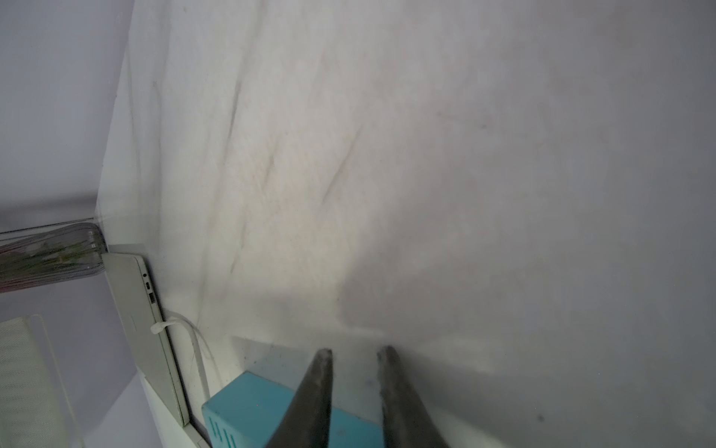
The depth of pixel <440, 291> is 7.8 centimeters.
Looking through the camera, pixel <362, 68> is about 7.7 centimeters away.
Pixel <566, 361> is at a depth of 6.1 centimeters.
From where the picture was taken, pixel <92, 408> is about 59.9 centimeters away.
Between pixel <607, 24> and pixel <170, 111>, the more distant from the lens is pixel <170, 111>.
Measured point to point, pixel <92, 408> and pixel <600, 65> are 97.8 centimeters apart.
